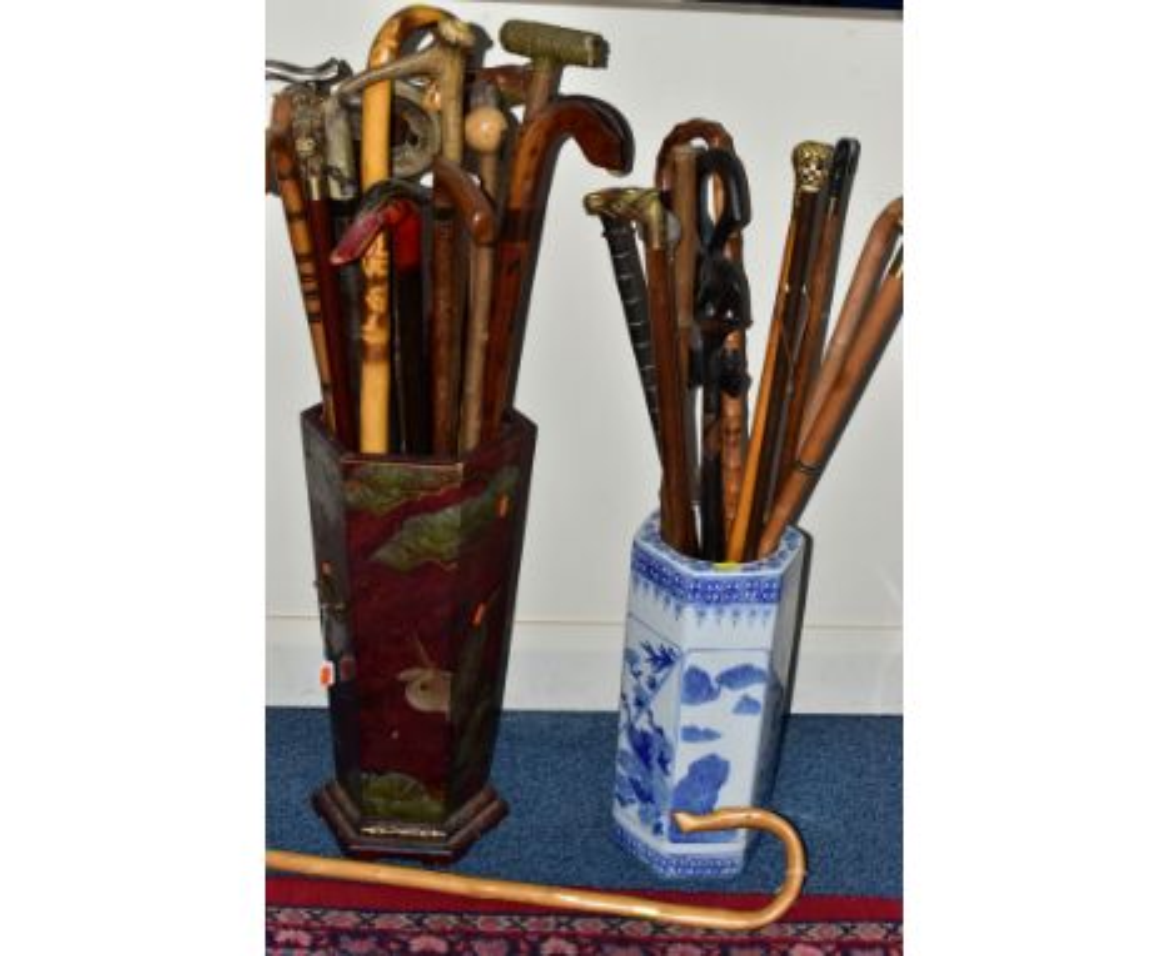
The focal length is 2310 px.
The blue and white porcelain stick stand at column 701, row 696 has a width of 23 centimeters.
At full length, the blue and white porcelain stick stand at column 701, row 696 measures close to 44 centimeters.
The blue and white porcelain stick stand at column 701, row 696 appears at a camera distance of 321 centimeters.
